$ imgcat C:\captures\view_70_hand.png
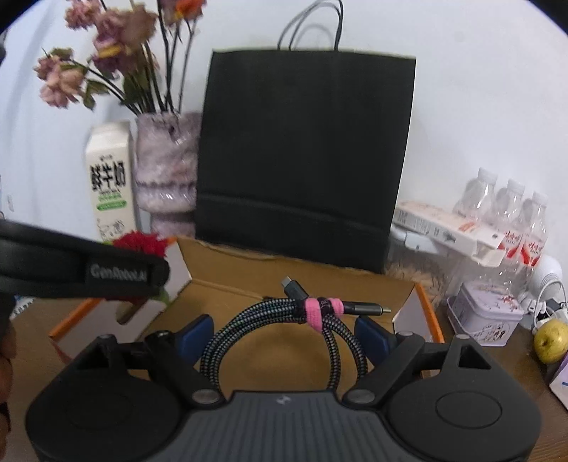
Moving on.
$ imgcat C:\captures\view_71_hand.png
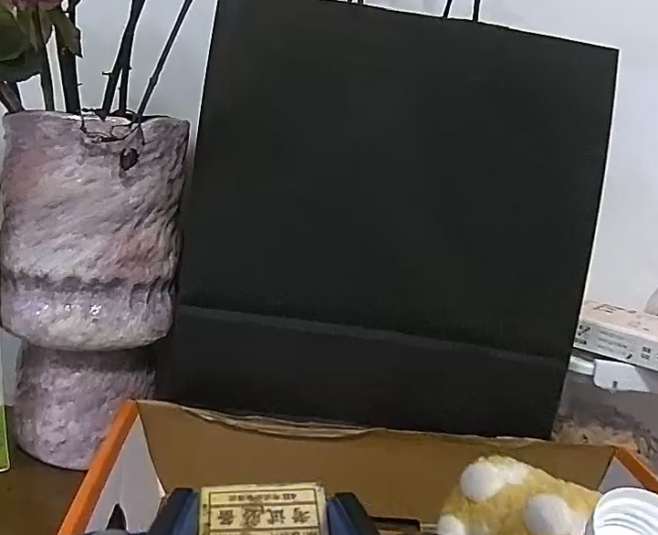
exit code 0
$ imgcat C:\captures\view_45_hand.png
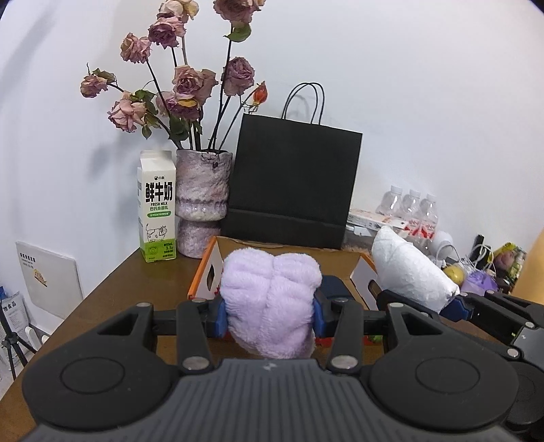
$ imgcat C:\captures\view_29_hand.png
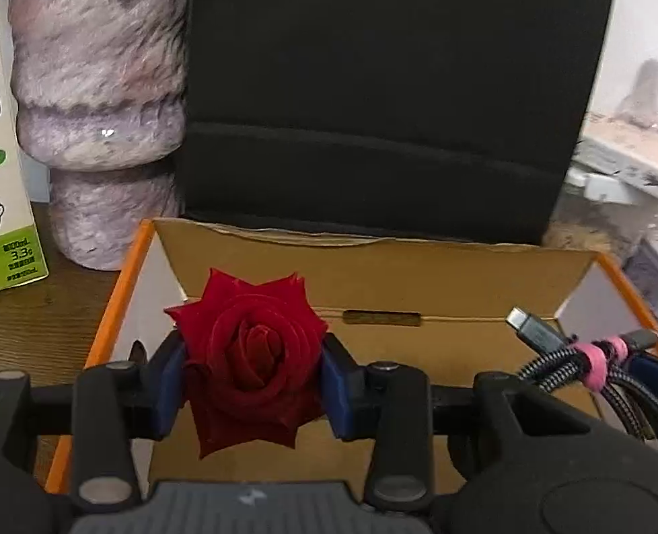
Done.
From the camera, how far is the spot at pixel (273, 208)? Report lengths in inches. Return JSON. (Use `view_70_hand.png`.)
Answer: {"result_in": 12.6}
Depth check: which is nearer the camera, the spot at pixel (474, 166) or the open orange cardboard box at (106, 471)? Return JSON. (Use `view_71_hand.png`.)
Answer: {"result": "open orange cardboard box at (106, 471)"}
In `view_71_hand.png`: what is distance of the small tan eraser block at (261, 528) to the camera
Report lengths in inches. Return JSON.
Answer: {"result_in": 5.4}
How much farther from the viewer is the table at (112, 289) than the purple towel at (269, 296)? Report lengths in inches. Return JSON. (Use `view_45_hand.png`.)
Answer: {"result_in": 10.5}
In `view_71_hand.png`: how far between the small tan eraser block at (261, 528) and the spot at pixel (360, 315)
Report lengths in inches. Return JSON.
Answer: {"result_in": 11.4}
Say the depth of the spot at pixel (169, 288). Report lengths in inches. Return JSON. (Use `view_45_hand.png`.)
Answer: {"result_in": 16.9}
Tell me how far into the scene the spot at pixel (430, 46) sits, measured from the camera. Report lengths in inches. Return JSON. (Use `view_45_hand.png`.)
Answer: {"result_in": 19.3}
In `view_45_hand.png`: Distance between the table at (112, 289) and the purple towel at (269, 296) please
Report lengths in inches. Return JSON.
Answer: {"result_in": 15.7}
